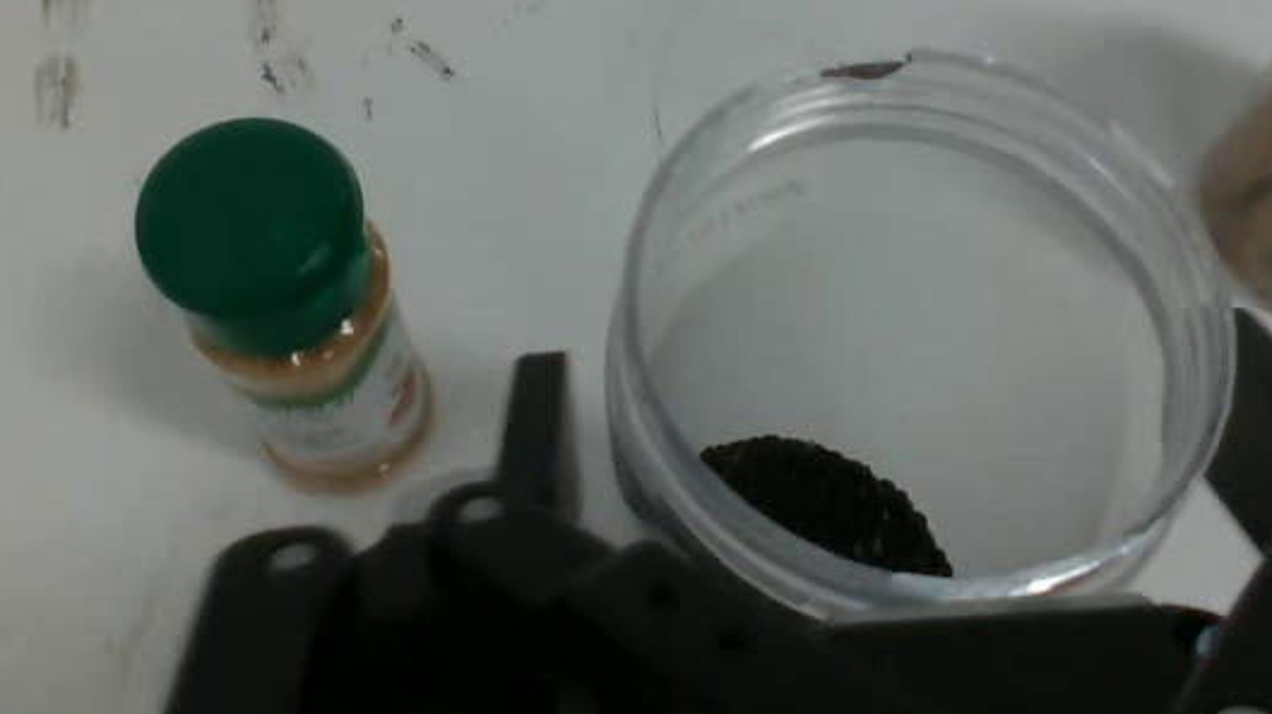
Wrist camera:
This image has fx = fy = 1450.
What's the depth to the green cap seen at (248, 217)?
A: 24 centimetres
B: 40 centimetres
A
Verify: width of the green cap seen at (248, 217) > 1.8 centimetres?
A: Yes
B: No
A
